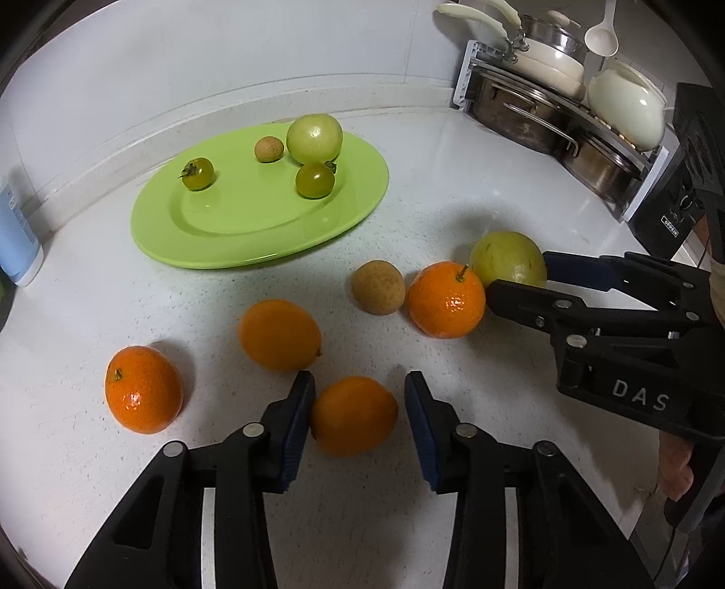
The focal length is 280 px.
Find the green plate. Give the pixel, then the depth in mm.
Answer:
[254, 245], 155 mm

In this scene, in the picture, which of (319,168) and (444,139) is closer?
(319,168)

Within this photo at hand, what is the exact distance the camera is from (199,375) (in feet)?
0.405

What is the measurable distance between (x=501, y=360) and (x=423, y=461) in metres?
0.092

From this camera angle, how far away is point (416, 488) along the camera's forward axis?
104mm

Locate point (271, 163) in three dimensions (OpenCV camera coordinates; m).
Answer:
(-0.083, -0.137, 0.230)

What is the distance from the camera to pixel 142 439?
9.9cm

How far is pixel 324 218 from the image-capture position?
0.172 meters

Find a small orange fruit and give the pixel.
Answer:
[354,415]

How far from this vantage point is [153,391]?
0.089 meters

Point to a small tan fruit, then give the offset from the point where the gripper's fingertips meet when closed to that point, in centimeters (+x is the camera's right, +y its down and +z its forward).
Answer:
[268, 148], offset (-8.2, -18.0, 8.4)

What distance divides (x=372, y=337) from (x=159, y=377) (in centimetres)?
10.7

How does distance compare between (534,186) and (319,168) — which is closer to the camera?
(319,168)

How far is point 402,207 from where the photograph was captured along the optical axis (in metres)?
0.212

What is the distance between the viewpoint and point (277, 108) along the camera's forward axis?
0.288 m

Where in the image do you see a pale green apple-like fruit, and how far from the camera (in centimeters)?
[314, 138], 19.9 centimeters

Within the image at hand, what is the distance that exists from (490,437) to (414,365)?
69 mm

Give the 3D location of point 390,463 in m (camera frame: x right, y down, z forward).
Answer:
(0.014, 0.070, 0.110)

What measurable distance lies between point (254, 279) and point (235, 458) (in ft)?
0.385

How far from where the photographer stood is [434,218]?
20.9cm

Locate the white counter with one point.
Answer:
(208, 540)

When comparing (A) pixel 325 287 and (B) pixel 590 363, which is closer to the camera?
(B) pixel 590 363
